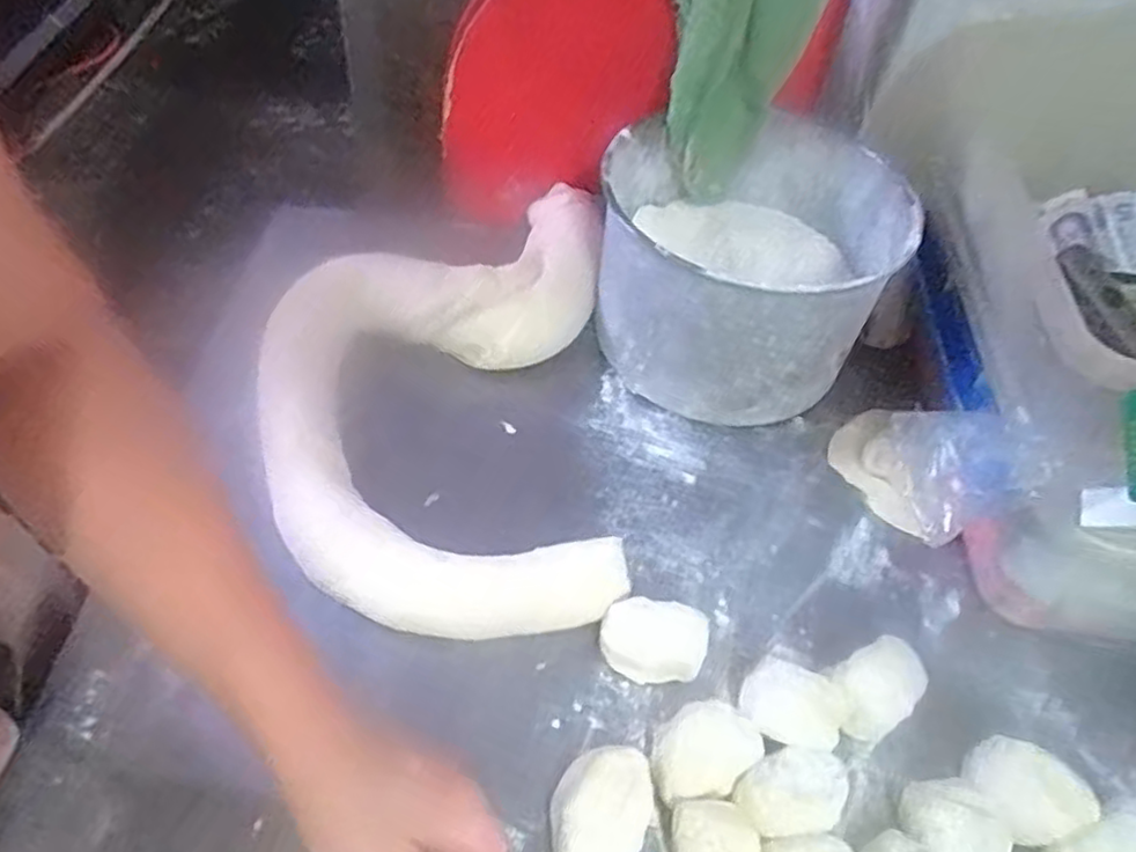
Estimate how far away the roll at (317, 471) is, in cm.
56.1
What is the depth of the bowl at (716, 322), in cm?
59.6
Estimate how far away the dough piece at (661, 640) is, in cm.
46.2
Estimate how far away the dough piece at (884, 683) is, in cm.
45.7
